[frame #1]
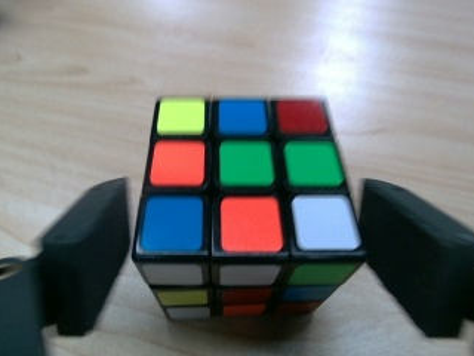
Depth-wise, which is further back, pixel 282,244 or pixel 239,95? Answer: Pixel 239,95.
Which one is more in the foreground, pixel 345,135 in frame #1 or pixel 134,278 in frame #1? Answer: Pixel 134,278 in frame #1.
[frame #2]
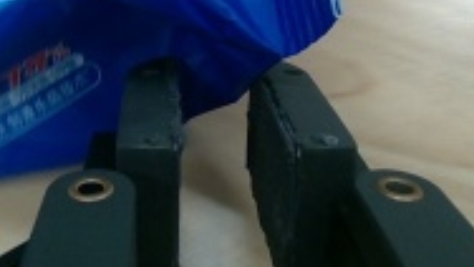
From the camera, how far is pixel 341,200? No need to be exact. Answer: Approximately 8cm.
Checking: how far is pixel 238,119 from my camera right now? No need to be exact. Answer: Approximately 13cm.
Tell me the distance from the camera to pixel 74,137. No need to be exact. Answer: Approximately 10cm.
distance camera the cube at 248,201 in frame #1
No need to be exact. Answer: Approximately 7cm.
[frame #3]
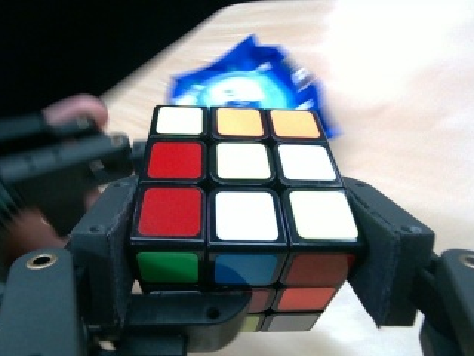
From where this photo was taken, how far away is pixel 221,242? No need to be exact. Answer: Approximately 7cm.
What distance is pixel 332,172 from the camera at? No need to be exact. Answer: Approximately 8cm.
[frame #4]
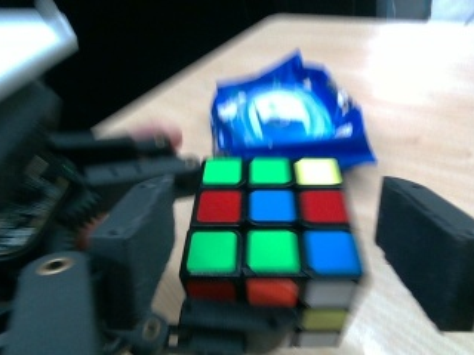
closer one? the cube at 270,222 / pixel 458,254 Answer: Pixel 458,254.
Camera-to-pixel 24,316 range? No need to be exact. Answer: Approximately 5cm.
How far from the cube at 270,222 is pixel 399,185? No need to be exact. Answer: Approximately 4cm.
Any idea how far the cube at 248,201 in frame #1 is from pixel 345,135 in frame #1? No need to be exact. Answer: Approximately 12cm.
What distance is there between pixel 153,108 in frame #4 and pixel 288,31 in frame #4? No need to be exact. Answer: Approximately 27cm.
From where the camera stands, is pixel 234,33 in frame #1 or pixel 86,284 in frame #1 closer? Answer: Pixel 86,284 in frame #1.
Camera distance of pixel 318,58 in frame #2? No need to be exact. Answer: Approximately 14cm.
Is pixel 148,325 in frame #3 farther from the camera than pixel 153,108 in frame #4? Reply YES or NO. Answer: NO.
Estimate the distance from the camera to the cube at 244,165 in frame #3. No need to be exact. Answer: Approximately 8cm.
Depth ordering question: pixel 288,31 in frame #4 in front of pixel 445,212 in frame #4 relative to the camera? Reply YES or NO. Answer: NO.
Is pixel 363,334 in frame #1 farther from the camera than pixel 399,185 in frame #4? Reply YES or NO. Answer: YES.
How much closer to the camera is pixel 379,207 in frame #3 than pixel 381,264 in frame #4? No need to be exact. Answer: 13cm.
